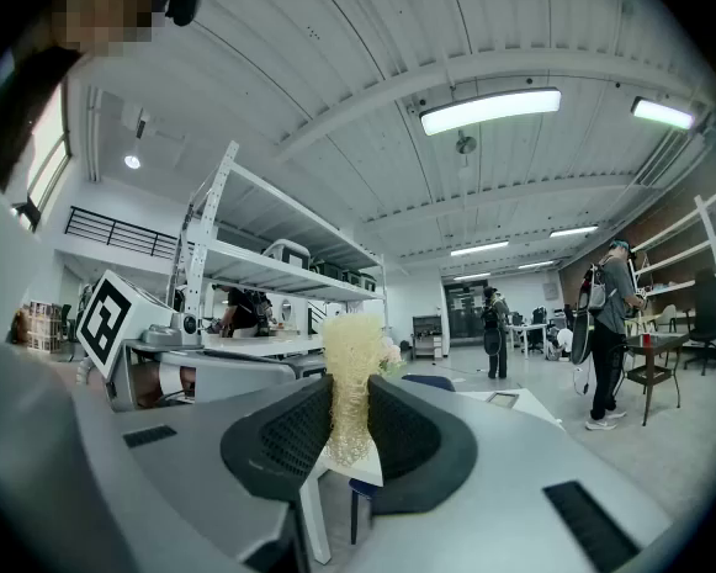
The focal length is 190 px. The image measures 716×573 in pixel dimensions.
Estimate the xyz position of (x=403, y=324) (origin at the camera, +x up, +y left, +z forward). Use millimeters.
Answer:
(-1079, -1289, 5138)

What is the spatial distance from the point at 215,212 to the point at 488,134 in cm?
267.2

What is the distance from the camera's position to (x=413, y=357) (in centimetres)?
498.1

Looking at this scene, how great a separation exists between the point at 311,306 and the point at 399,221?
286.6 cm

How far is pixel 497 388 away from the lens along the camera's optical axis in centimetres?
230.2

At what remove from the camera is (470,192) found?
2557 millimetres

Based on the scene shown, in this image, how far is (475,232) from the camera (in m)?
3.740

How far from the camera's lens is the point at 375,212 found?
3.132 m

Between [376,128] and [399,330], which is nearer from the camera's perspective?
[376,128]

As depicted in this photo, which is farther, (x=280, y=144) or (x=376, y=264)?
(x=376, y=264)

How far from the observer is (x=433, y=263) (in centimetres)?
491.7

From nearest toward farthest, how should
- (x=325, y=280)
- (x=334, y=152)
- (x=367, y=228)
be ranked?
(x=325, y=280)
(x=334, y=152)
(x=367, y=228)

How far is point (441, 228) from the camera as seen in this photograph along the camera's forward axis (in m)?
3.683

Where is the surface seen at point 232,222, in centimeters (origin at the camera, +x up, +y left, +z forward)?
(49.0, 95.4, 120.9)

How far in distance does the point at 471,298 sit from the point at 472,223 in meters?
2.466

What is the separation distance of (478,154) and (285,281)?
2.663 metres

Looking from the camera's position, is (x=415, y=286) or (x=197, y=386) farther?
(x=415, y=286)

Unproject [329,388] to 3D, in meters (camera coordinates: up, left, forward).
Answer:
(-0.059, 0.016, 0.099)

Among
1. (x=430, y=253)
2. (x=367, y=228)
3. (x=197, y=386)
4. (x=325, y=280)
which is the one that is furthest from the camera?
(x=430, y=253)

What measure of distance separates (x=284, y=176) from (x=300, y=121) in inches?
26.91

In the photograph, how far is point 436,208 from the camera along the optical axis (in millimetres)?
2839

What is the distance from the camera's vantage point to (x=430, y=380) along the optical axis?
911 millimetres

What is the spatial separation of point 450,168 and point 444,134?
571mm
